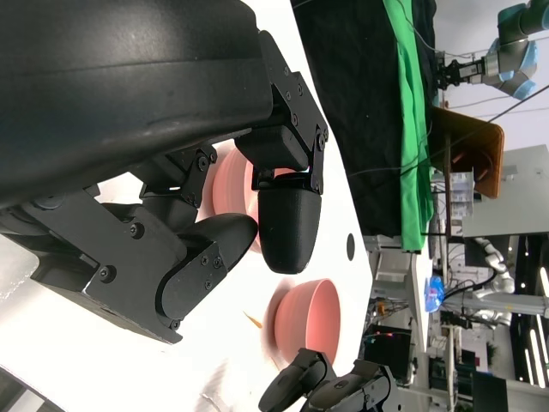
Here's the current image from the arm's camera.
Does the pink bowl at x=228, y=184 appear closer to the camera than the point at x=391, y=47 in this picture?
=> yes
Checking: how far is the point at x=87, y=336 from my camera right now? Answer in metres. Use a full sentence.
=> From the lens, the point at x=87, y=336 is about 0.231 metres away.
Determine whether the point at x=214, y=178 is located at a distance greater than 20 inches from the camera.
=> no
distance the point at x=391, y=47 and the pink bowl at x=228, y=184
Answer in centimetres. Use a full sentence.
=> The distance separating the point at x=391, y=47 and the pink bowl at x=228, y=184 is roughly 68.0 centimetres.
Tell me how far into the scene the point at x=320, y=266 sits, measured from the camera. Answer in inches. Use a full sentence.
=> The depth of the point at x=320, y=266 is 24.0 inches.
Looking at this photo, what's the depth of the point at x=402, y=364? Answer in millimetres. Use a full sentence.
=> The estimated depth of the point at x=402, y=364 from the camera is 2361 millimetres.
